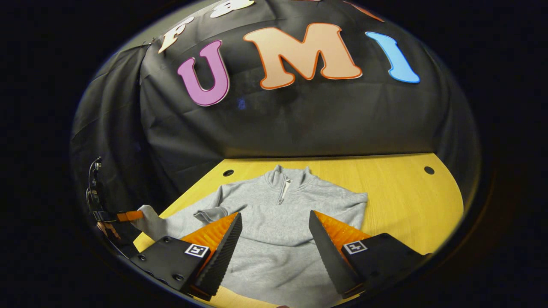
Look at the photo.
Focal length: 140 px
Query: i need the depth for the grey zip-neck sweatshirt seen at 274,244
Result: 24.0 centimetres.
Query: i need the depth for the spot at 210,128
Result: 63.0 centimetres.
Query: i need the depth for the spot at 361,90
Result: 36.0 centimetres.
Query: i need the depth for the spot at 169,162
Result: 70.6 centimetres.
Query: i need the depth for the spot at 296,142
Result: 56.1 centimetres.
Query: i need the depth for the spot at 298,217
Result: 30.6 centimetres.
